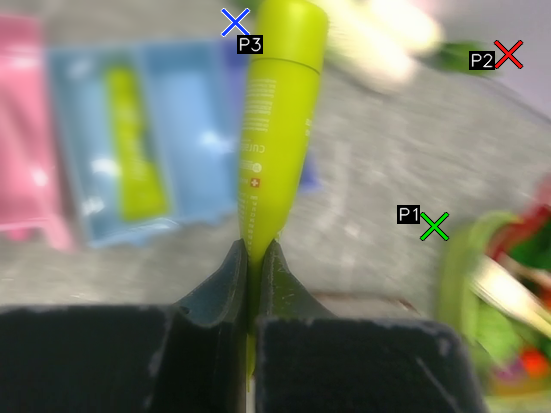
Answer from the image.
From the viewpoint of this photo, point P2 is 21.1in away.
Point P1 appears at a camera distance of 21.0in.
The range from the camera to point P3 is 16.1in.
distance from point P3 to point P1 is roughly 16.2in
